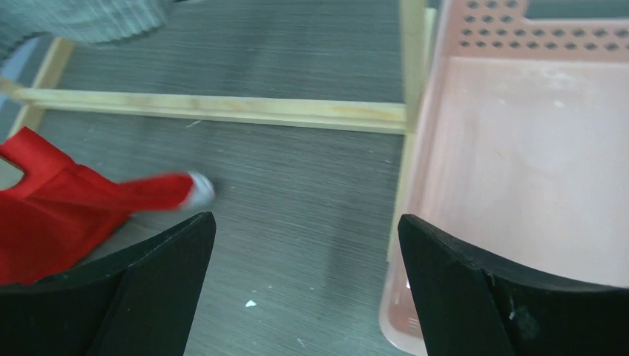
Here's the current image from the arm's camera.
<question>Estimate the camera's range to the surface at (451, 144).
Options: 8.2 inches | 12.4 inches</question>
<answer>12.4 inches</answer>
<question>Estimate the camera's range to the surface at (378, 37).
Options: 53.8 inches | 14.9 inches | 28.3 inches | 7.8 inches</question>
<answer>14.9 inches</answer>
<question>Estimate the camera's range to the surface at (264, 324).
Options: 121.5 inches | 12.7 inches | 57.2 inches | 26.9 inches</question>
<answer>12.7 inches</answer>
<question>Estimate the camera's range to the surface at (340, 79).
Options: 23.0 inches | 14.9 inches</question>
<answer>14.9 inches</answer>
